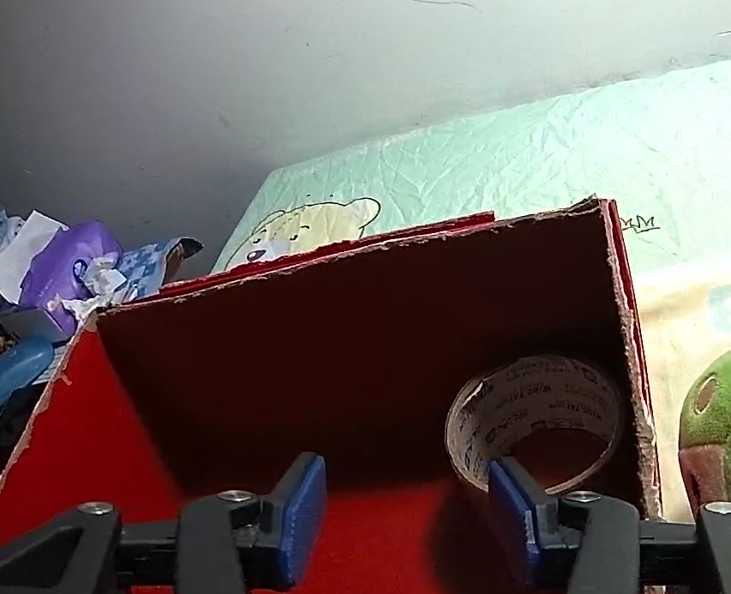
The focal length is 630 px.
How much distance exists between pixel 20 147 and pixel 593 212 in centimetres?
80.0

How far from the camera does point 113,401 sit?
353mm

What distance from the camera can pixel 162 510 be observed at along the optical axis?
1.215ft

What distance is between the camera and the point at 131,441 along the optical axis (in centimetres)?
36.1

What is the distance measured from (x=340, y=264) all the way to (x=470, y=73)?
40.1cm

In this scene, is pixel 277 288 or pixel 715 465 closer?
pixel 715 465

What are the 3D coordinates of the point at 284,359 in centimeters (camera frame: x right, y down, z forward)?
(-4.4, 3.4, 34.6)

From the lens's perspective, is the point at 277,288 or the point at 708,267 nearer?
the point at 277,288

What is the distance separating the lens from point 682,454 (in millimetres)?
213

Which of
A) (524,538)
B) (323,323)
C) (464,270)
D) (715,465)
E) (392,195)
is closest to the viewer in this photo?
(524,538)

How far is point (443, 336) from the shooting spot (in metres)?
0.313

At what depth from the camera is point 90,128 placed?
0.742 m

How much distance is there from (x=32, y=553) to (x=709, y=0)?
0.654m

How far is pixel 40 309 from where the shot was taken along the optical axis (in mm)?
630

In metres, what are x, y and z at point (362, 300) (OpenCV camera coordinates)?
(-0.001, 0.002, 0.306)

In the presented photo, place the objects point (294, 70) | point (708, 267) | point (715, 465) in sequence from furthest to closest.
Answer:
1. point (294, 70)
2. point (708, 267)
3. point (715, 465)

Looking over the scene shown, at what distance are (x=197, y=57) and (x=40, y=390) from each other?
1.284 feet

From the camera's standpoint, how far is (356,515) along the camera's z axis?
0.332m

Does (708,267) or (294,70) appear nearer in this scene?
(708,267)

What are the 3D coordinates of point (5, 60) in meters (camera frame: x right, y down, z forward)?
(-0.466, -0.303, 0.690)

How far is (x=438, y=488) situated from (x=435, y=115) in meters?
0.442

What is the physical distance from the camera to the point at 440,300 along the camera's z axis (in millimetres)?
298

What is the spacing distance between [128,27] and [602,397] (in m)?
0.629
